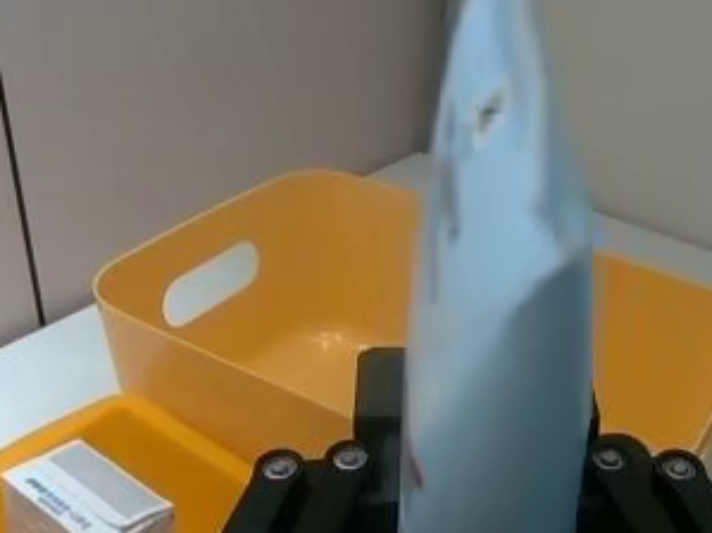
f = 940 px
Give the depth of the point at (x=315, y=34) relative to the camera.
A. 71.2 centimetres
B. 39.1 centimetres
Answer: A
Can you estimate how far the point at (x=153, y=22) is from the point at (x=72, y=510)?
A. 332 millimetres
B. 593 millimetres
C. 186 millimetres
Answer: A
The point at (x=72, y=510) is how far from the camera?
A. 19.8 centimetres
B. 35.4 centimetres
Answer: B
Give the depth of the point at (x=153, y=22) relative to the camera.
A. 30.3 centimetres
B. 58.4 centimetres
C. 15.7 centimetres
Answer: B
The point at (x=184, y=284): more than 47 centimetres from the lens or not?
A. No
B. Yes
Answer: B
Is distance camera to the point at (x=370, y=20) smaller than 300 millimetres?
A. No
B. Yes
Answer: A
